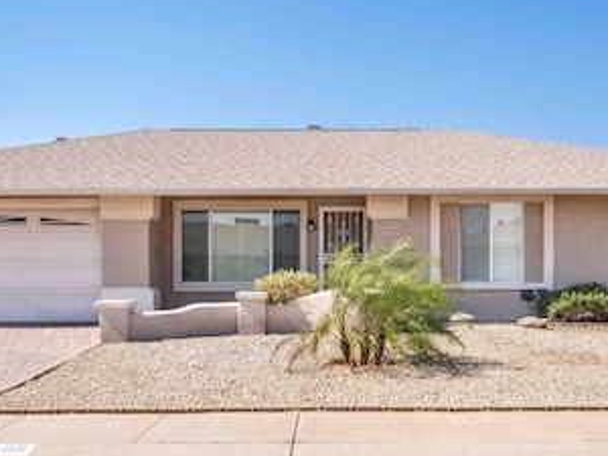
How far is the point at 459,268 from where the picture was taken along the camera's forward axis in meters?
17.3

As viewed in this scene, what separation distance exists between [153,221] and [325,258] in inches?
154

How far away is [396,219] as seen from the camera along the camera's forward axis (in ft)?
56.2

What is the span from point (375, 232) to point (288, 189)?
2.11m

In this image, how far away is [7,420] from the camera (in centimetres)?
841

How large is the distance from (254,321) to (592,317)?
6834mm

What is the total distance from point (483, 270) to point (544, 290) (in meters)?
1.28

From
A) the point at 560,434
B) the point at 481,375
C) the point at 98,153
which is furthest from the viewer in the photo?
the point at 98,153

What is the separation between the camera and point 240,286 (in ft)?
59.7

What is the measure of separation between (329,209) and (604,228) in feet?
19.1

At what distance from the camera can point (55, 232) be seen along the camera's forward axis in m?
17.4

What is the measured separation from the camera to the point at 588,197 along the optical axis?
17320 mm

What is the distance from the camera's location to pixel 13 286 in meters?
17.4

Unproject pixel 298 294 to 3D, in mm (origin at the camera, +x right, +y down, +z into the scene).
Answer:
(-102, 1237, 15365)

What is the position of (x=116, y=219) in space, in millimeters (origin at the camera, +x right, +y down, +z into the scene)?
(-3932, -176, 17053)

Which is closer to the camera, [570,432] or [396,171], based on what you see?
[570,432]

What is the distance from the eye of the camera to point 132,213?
17007mm

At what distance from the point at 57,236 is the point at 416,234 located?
300 inches

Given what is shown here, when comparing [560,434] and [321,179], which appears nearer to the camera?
[560,434]

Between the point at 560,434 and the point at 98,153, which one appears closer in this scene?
the point at 560,434

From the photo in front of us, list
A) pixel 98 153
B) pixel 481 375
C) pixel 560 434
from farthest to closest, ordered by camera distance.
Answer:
pixel 98 153
pixel 481 375
pixel 560 434

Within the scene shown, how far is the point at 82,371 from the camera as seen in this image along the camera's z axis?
11.1 metres

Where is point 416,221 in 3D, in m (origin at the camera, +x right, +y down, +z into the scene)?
(2.34, -0.14, 17.18)
